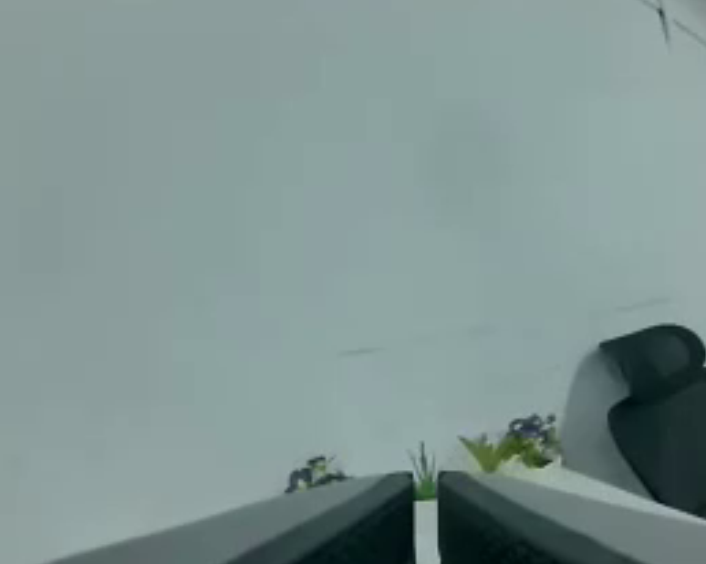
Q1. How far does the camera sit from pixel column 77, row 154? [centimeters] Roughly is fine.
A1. 58

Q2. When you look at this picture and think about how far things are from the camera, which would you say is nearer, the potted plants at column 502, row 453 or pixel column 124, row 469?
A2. pixel column 124, row 469

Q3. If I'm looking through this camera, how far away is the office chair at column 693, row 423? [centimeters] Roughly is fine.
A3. 72

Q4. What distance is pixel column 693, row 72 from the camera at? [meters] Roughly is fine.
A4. 1.14

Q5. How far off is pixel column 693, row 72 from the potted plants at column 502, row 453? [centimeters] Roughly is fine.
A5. 158

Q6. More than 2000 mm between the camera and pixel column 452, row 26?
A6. no

